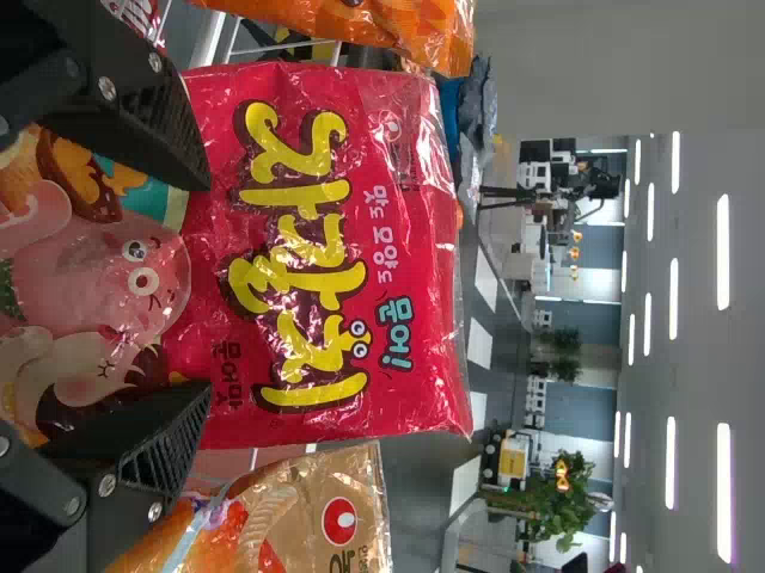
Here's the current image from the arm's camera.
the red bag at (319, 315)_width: 10.3 centimeters.
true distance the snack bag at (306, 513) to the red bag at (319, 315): 7.2 centimeters.
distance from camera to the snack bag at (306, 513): 16.9 centimeters.
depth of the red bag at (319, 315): 17.4 centimeters.
